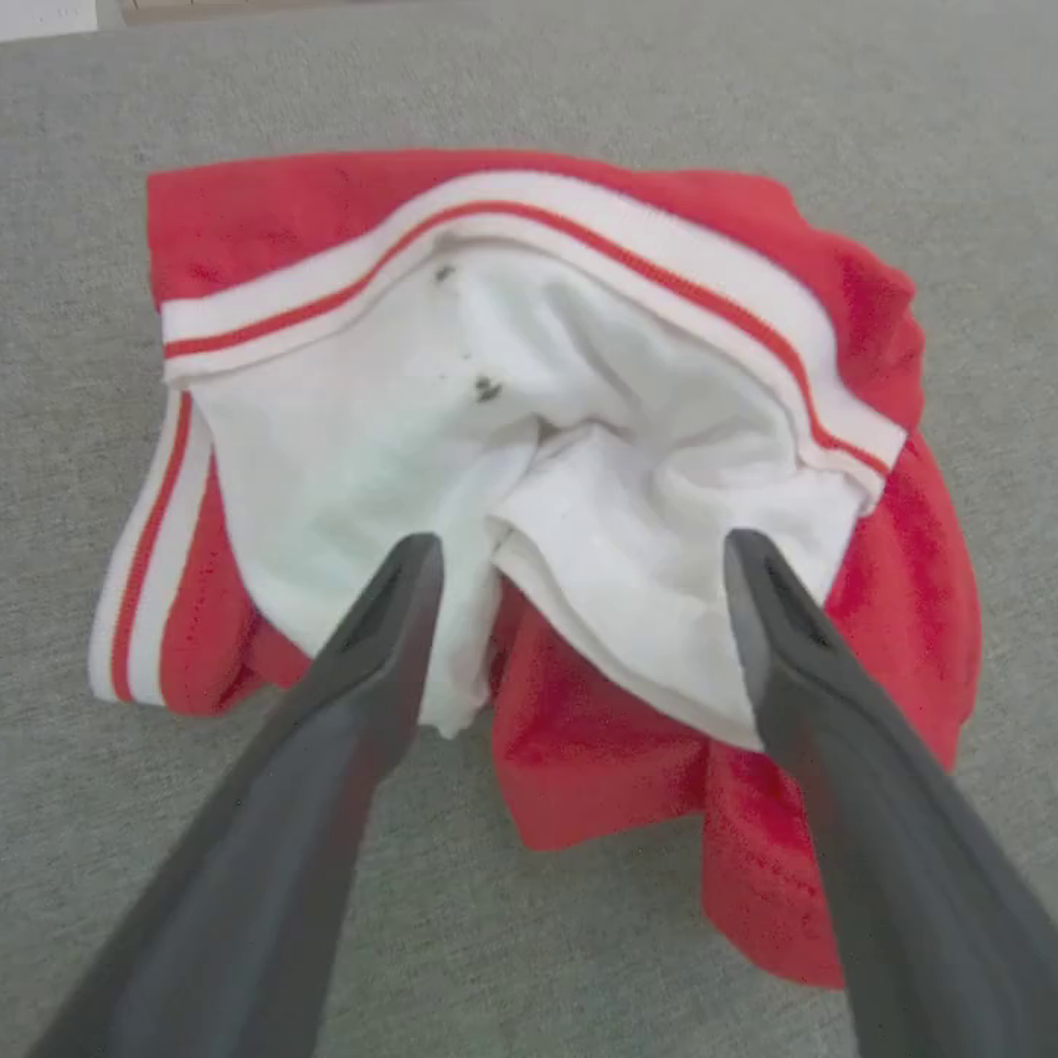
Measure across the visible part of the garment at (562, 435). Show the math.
Real size ≈ 11.3 cm
Edges: (514, 815), (597, 163)
Apparent size = √((597 - 514)² + (815 - 163)²) = 657 px
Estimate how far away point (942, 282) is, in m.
0.245
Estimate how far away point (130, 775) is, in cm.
14.3
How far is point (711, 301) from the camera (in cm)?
10.8
